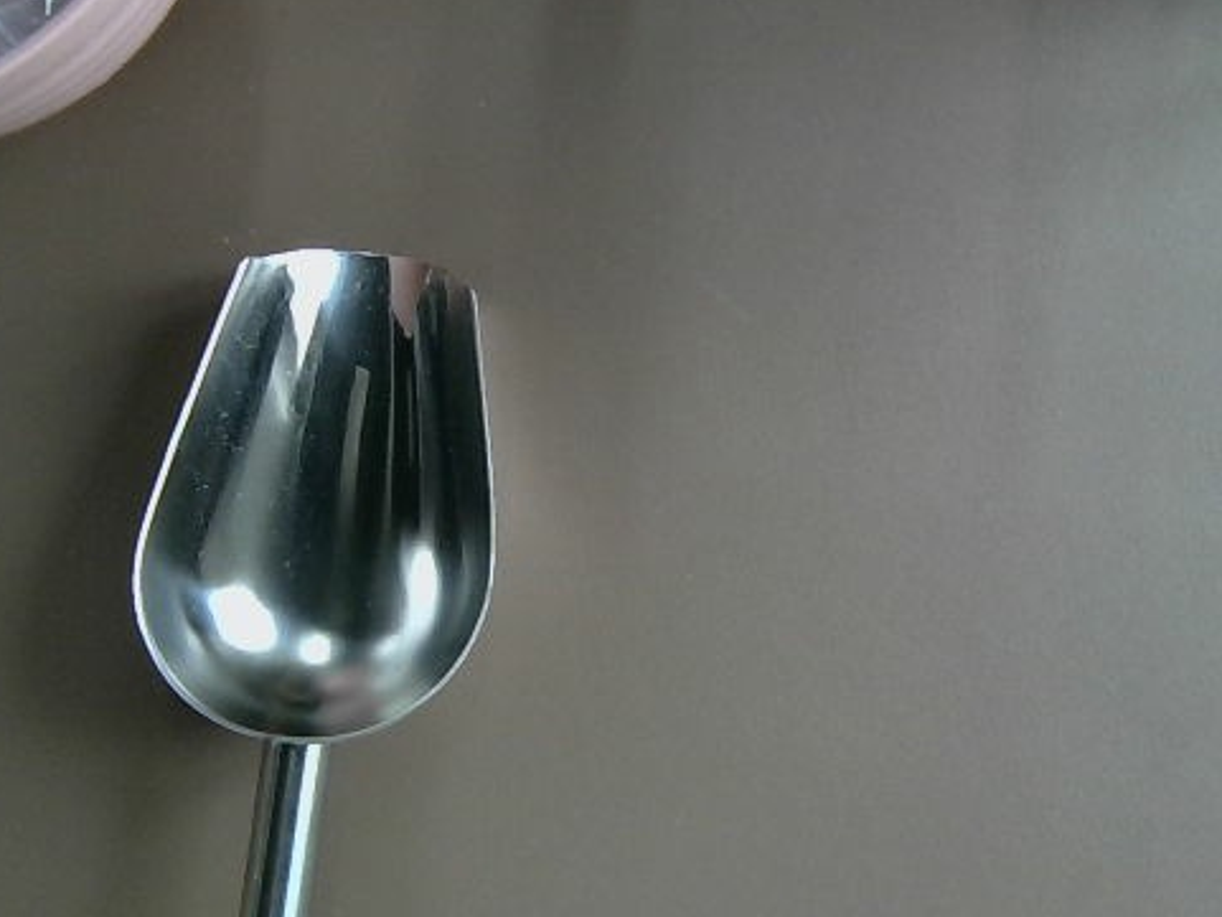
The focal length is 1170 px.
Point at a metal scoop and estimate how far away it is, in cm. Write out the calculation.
Location: (313, 557)
Opposite edges: (137, 620), (409, 711)
Apparent size = sqrt((409 - 137)^2 + (711 - 620)^2) = 287 px
Real size ≈ 7.9 cm
Depth = focal length * real size / apparent size = 1170 * 7.9 / 287 = 32.2 cm
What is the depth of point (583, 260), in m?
0.37
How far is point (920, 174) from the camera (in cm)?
37.6
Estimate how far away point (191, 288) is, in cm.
36.6
